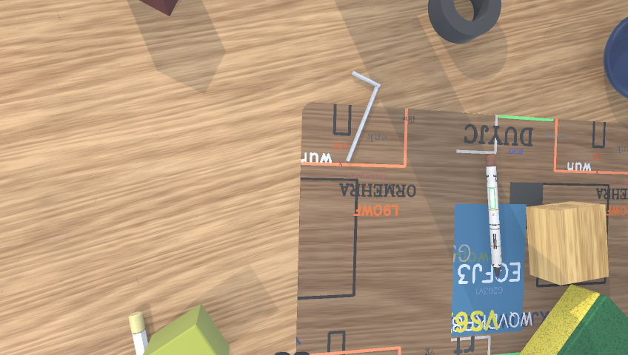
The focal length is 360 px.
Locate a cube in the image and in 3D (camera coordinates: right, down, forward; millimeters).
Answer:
(189, 336), at (-78, 100, 229)

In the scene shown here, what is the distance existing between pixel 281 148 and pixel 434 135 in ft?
0.42

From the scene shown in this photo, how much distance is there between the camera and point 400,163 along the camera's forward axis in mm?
299

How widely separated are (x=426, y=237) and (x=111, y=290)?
24.3 centimetres

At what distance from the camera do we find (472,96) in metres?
0.31

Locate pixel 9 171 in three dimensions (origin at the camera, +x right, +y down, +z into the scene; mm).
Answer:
(-201, -4, 240)

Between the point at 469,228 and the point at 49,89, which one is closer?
the point at 49,89

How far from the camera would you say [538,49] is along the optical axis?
327 mm

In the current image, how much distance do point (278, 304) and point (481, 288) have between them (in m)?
0.18

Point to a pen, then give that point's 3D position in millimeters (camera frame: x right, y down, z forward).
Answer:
(493,213), at (153, 31, 310)

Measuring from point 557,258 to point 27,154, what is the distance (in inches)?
15.81

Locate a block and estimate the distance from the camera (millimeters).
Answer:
(567, 242), 298 millimeters

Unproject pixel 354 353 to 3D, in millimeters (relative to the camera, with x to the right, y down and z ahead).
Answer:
(32, 142, 293)

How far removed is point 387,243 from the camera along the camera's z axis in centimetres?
29.8

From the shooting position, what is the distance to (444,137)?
0.31m

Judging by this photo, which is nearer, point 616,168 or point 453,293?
point 453,293

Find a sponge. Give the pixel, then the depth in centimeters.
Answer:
[581, 327], 30.0 centimeters

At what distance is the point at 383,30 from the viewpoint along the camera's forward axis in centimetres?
29.4

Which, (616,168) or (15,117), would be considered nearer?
(15,117)

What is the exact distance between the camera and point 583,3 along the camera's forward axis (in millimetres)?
336

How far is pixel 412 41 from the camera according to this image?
300 mm

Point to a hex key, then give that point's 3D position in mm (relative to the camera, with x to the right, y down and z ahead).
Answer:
(366, 113), at (41, -51, 288)
